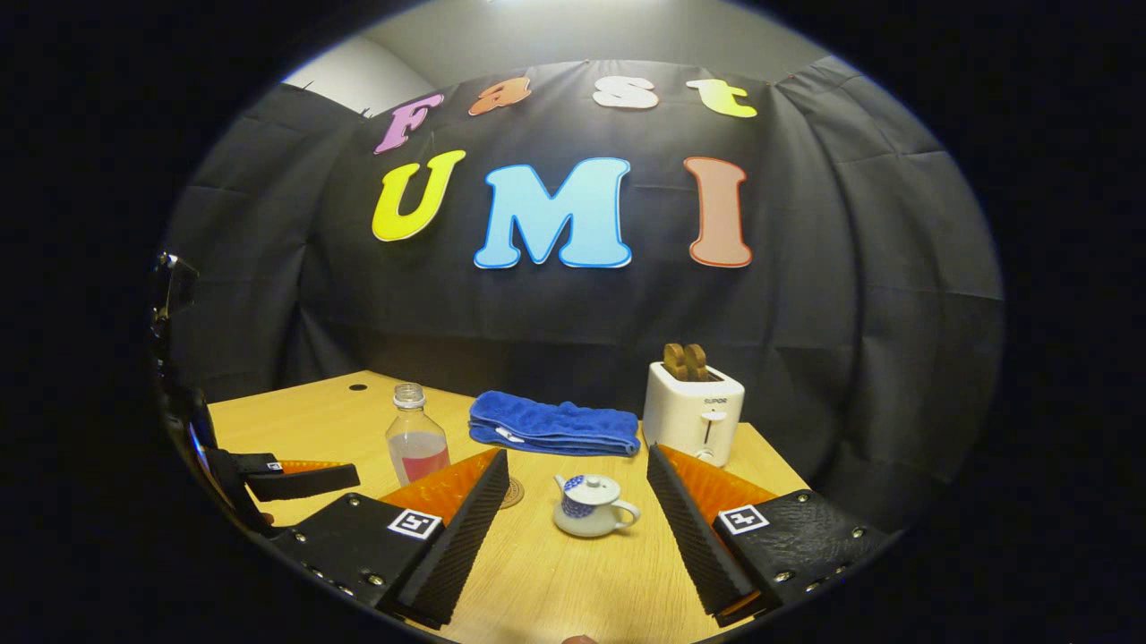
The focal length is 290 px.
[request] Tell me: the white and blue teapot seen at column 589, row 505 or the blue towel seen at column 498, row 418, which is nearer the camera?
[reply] The white and blue teapot
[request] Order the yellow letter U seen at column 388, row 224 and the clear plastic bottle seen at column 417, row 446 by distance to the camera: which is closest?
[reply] The clear plastic bottle
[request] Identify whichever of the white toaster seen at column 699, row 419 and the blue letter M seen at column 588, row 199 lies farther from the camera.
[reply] The blue letter M
